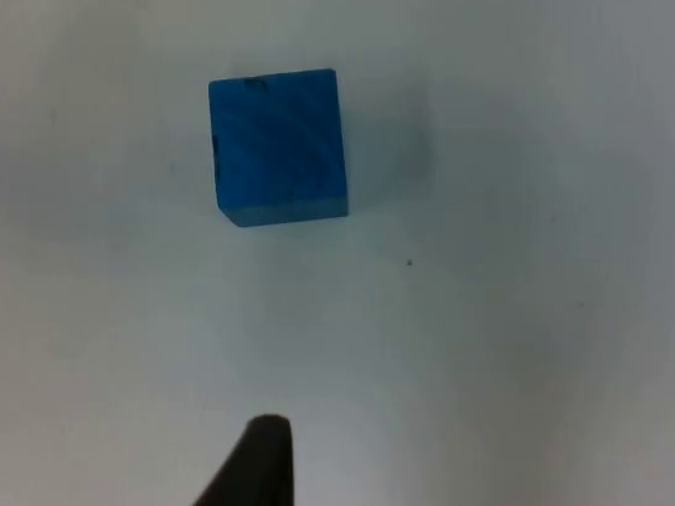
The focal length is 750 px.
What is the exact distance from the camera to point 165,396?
327mm

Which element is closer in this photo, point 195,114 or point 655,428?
point 655,428

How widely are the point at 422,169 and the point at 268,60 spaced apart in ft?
0.28

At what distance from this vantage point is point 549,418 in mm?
320

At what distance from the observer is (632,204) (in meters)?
0.33

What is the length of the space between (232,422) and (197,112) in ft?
0.46

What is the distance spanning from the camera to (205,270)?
33.4 centimetres

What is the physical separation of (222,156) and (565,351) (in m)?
0.17

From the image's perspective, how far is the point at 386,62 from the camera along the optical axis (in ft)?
1.13

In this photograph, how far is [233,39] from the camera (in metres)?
0.35

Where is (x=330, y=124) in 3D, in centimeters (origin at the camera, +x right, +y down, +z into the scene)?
(-0.3, -4.9, 29.1)

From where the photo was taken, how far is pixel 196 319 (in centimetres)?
33.1

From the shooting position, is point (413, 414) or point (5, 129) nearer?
point (413, 414)

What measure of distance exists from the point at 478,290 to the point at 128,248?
15.5 centimetres

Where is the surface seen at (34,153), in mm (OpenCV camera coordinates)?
(-138, -45, 344)

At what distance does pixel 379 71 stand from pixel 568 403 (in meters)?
0.17

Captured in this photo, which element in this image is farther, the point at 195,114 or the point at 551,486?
the point at 195,114

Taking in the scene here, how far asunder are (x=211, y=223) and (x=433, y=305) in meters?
0.10

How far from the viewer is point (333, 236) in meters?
0.33

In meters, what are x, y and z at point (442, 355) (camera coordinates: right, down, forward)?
(0.045, 0.044, 0.325)

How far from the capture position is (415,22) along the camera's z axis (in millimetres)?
346
